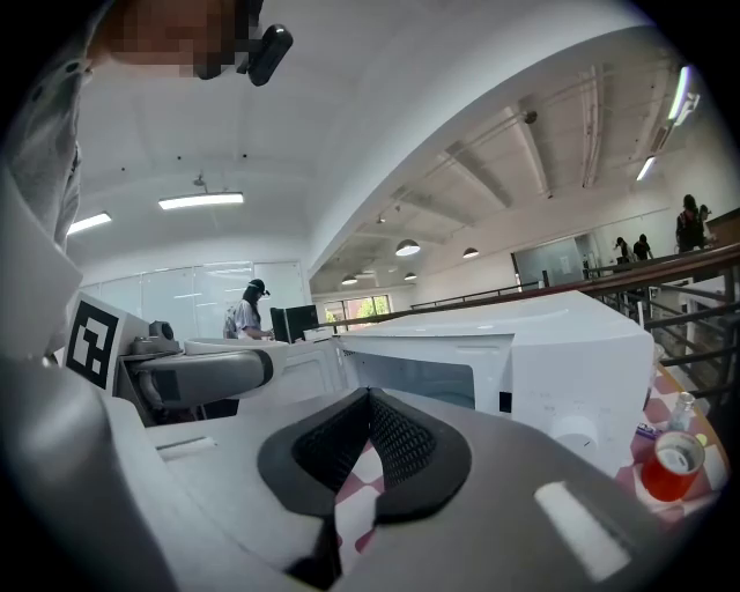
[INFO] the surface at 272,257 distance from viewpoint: 123 inches
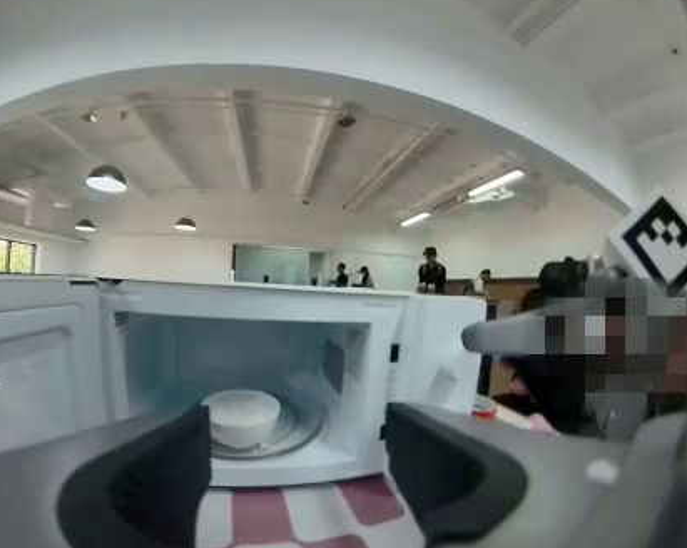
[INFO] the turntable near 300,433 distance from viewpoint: 12 inches
